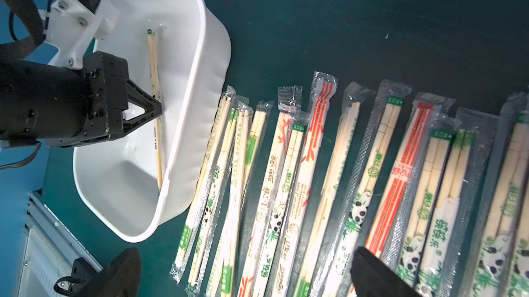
Report the distance the white storage box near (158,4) lies ahead of the fingertips along the gripper's heading. No need to be exact. About 10 inches.
Looking down from my wrist, is the white storage box off to my left? Return a boolean. True
To aim straight at the white storage box, how far up or down in the end effector's frame should the gripper travel? No need to be exact. 4 inches up.
